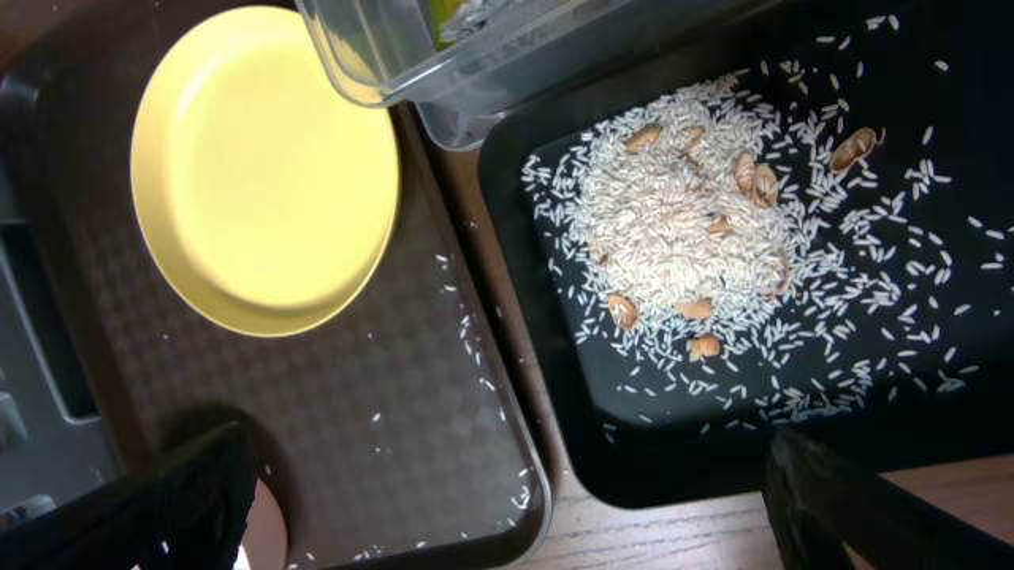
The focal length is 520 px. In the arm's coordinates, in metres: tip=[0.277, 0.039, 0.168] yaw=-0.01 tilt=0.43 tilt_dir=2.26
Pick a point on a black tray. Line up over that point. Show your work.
Black tray: at (663, 466)
Going straight down, the gripper lands at: (603, 318)
Error right in the picture: about 0.032 m
Error up in the picture: about -0.073 m
Picture right, in the arm's axes = (cos(yaw), sin(yaw)) = (cos(-0.01), sin(-0.01)) = (1.000, -0.010)
Picture up, in the arm's axes = (-sin(yaw), cos(yaw)) = (0.010, 1.000)
Move = error right * picture right + error up * picture up = 0.032 * (1.000, -0.010) + (-0.073) * (0.010, 1.000) = (0.031, -0.073) m
Target = tip + move = (0.277, 0.039) + (0.031, -0.073) = (0.308, -0.034) m
Length of the move = sqrt(0.031^2 + (-0.073)^2) = 0.079 m
Lined up already (within 0.02 m)? 0.079 >= 0.02, so no
